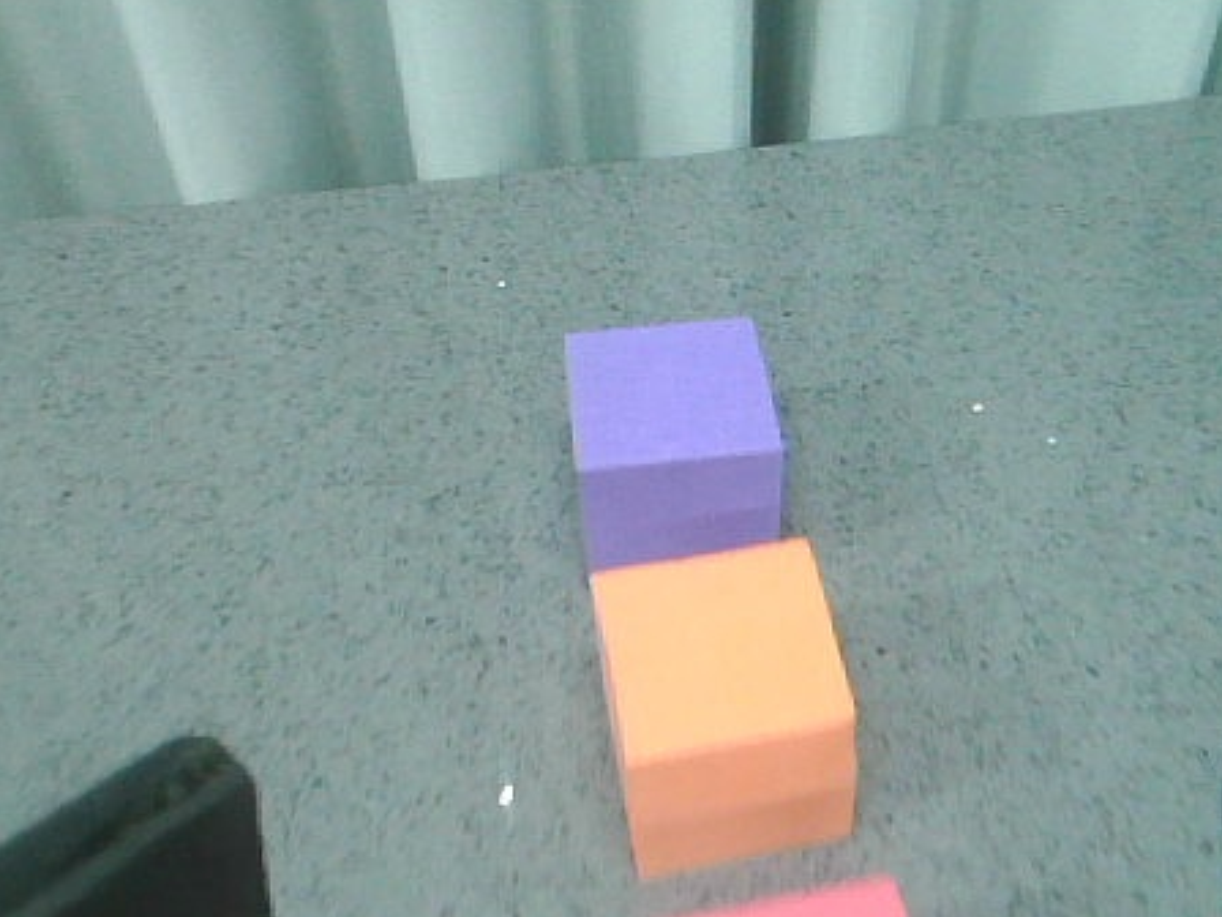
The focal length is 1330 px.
Q: How broad is the orange cube?
A: 2.3 inches
